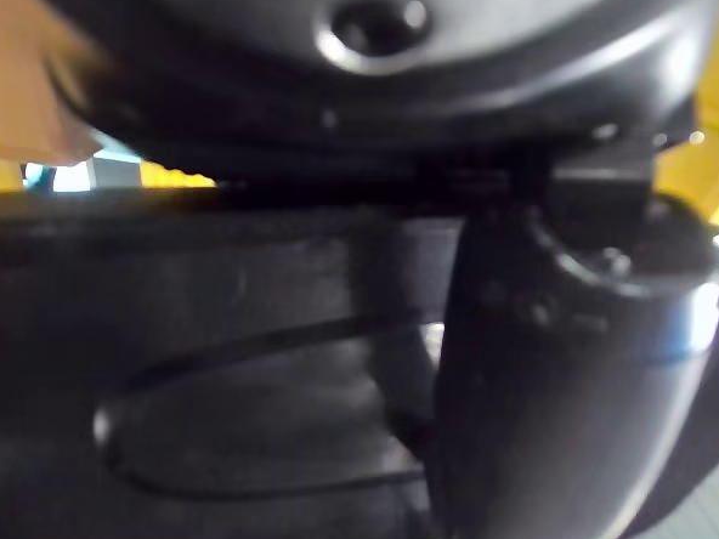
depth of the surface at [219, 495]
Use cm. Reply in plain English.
The surface at [219, 495] sits 8.2 cm from the camera.
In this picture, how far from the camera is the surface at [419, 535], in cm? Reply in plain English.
The z-distance from the camera to the surface at [419, 535] is 10.7 cm.
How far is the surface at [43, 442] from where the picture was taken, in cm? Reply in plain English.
The camera depth at the surface at [43, 442] is 6.8 cm.
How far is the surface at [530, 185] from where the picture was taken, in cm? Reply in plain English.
The depth of the surface at [530, 185] is 4.7 cm.
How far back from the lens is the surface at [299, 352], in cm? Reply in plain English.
The camera depth at the surface at [299, 352] is 6.8 cm.
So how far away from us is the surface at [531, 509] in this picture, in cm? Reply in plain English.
The surface at [531, 509] appears at a camera distance of 5.0 cm.
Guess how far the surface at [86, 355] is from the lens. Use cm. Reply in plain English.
The camera is separated from the surface at [86, 355] by 6.1 cm.
